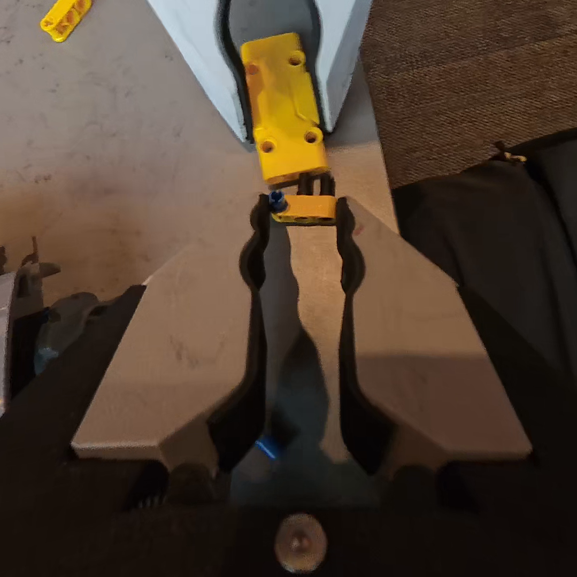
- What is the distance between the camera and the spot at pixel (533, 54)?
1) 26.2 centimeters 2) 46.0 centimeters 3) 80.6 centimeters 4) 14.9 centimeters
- 3) 80.6 centimeters
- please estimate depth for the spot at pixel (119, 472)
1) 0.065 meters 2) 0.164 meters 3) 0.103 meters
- 1) 0.065 meters
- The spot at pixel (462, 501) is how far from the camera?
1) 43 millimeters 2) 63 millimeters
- 2) 63 millimeters
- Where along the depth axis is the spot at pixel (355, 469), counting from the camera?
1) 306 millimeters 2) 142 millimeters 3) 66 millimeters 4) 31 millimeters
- 2) 142 millimeters
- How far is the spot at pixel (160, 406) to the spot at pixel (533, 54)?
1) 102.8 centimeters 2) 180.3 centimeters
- 1) 102.8 centimeters
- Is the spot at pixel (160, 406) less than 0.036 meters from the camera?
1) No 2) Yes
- 1) No
